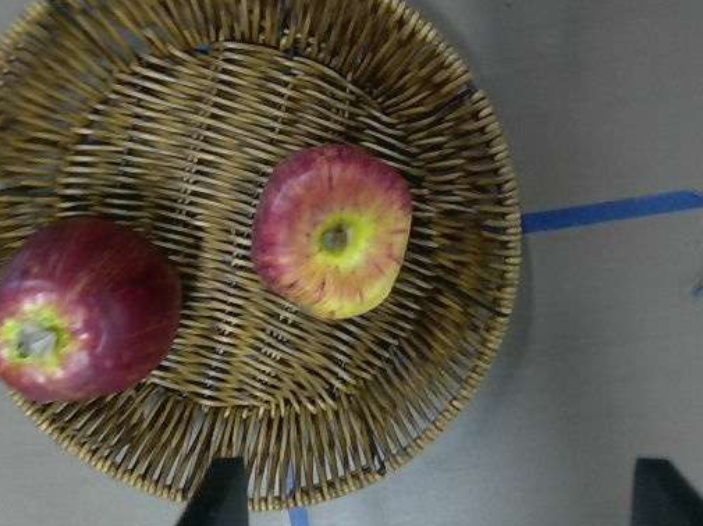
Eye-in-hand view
Tell me the distance from the viewpoint to the apple located at (333, 230).
A. 46.8 cm B. 26.2 cm

B

Looking at this photo, what's the depth of the basket located at (383, 70)?
A. 28.7 cm B. 14.5 cm C. 7.4 cm D. 56.7 cm

A

Relative to the spot at (92, 302), how far back does the spot at (496, 455) sit?
A. 8.3 cm B. 14.4 cm

A

Using depth, how far is the apple located at (333, 230) from the spot at (496, 455)?
A. 5.2 cm B. 9.5 cm C. 17.3 cm

C

Guess how far the spot at (215, 345) is from the lens.
A. 8.2 cm B. 16.6 cm C. 33.7 cm

C

